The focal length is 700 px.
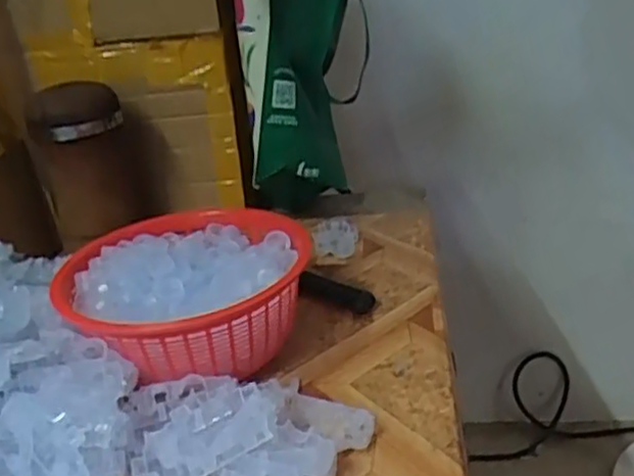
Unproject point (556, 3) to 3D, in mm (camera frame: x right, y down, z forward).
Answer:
(432, -422, 1251)

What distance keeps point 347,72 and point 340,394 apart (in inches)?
19.94

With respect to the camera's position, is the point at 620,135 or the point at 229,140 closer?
the point at 229,140

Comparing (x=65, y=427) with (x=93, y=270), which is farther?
(x=93, y=270)

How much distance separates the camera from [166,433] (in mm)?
410

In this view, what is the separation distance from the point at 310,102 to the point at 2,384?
0.463 metres

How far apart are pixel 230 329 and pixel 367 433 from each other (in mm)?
113

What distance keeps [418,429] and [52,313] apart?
0.874 feet

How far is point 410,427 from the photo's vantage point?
0.447 m

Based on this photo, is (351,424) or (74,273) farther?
(74,273)

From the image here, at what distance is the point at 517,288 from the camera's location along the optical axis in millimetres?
1370

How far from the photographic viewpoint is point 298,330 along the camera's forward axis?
57.2cm

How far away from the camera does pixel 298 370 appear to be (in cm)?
52.2

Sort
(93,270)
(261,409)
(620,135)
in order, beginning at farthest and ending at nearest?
(620,135) > (93,270) > (261,409)

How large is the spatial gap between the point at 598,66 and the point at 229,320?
3.302 ft

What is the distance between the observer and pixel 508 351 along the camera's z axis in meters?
1.460

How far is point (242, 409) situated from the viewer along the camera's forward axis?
42.9 centimetres

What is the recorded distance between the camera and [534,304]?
1394 mm

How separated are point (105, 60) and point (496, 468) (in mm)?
1116

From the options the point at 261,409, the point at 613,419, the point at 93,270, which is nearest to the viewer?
the point at 261,409

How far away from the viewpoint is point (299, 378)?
1.682 ft

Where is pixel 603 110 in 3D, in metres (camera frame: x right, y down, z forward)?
(0.528, -0.234, 1.278)

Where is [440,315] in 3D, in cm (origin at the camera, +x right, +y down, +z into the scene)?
(10.0, 6.3, 56.7)
